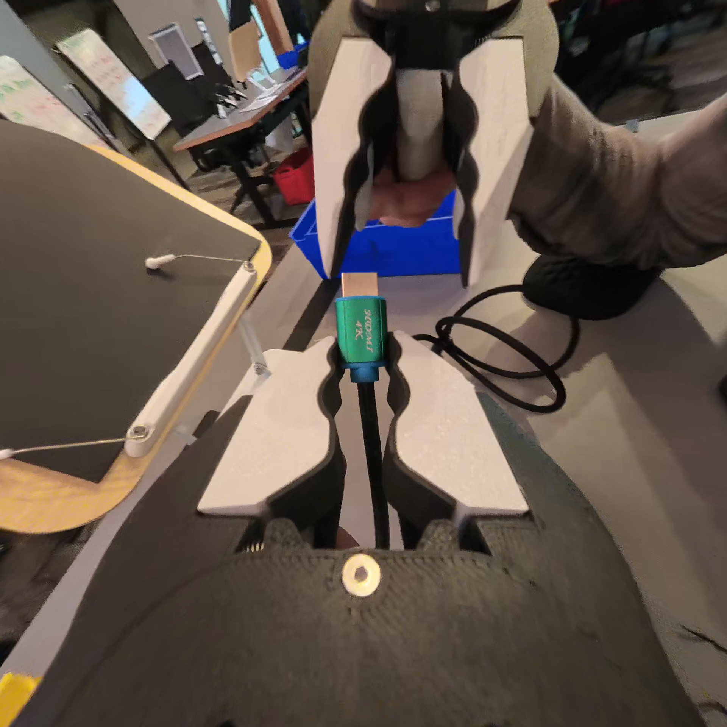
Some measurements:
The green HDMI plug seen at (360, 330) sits 115 millimetres from the camera.
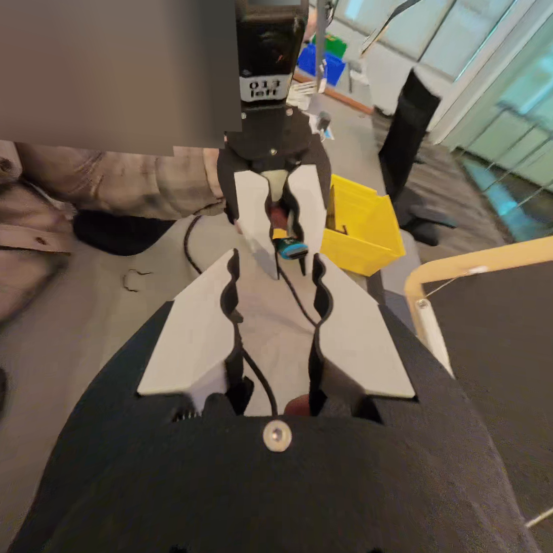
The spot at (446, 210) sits 2774 millimetres from the camera.
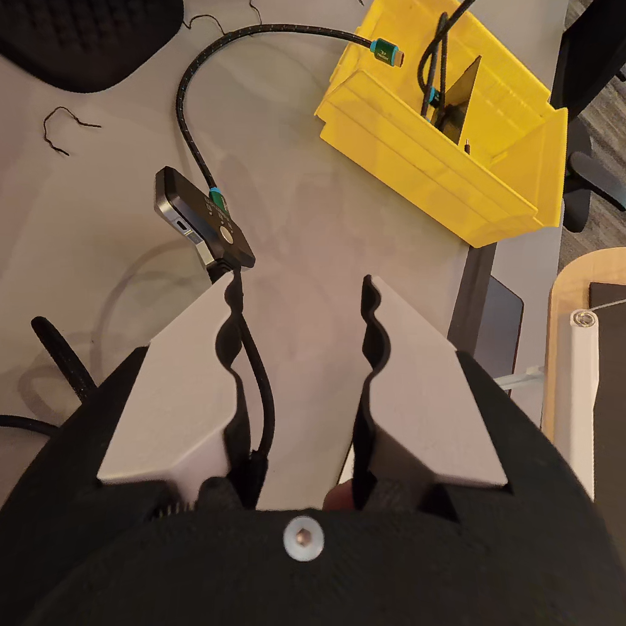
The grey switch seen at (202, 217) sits 214 millimetres from the camera.
